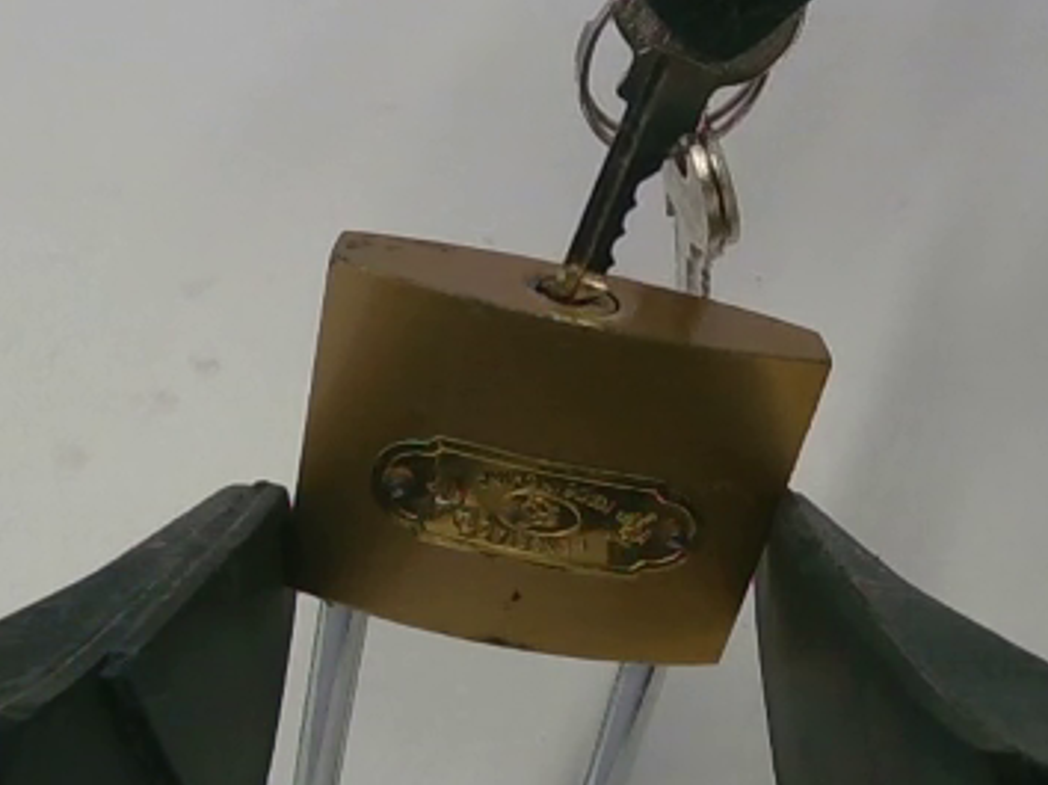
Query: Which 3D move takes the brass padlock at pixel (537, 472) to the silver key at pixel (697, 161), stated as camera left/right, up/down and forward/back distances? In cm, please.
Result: 1.7 centimetres to the right; 3.4 centimetres up; 0.3 centimetres back.
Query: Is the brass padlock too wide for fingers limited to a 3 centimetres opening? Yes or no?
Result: Yes.
